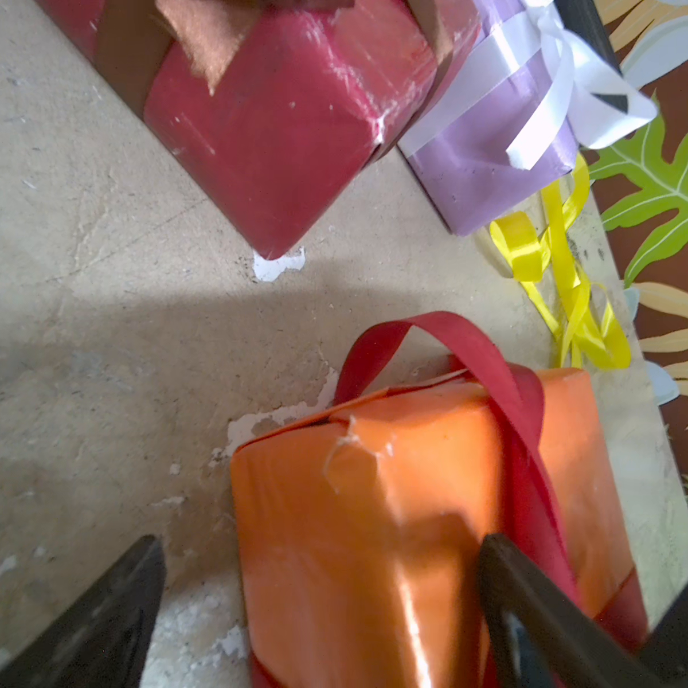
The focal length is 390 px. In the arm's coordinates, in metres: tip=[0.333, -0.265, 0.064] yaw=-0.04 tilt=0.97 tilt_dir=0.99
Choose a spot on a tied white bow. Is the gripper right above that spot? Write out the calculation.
Tied white bow: at (532, 32)
Going straight down, the gripper lands at: (326, 558)
Offset right in the image ≈ 0.115 m
Offset up in the image ≈ 0.229 m
Image right, in the arm's axes = (cos(yaw), sin(yaw)) = (cos(-0.04), sin(-0.04)) = (0.999, -0.040)
Image up, in the arm's axes = (-sin(yaw), cos(yaw)) = (0.040, 0.999)
Move = offset right · image right + offset up · image up = 0.115 · (0.999, -0.040) + 0.229 · (0.040, 0.999) = (0.124, 0.224) m
New position = tip + move = (0.333, -0.265) + (0.124, 0.224) = (0.457, -0.041) m
Length of the move = √(0.124² + 0.224²) = 0.256 m
Lined up (within 0.02 m)? 0.256 ≥ 0.02, so no
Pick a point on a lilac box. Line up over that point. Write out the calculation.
Lilac box: at (475, 187)
Going straight down, the gripper lands at: (326, 558)
Offset right in the image ≈ 0.131 m
Offset up in the image ≈ 0.176 m
Image right, in the arm's axes = (cos(yaw), sin(yaw)) = (cos(-0.04), sin(-0.04)) = (0.999, -0.040)
Image up, in the arm's axes = (-sin(yaw), cos(yaw)) = (0.040, 0.999)
Move = offset right · image right + offset up · image up = 0.131 · (0.999, -0.040) + 0.176 · (0.040, 0.999) = (0.138, 0.171) m
New position = tip + move = (0.333, -0.265) + (0.138, 0.171) = (0.471, -0.094) m
Length of the move = √(0.138² + 0.171²) = 0.220 m
Already lined up (within 0.02 m)? 0.220 ≥ 0.02, so no
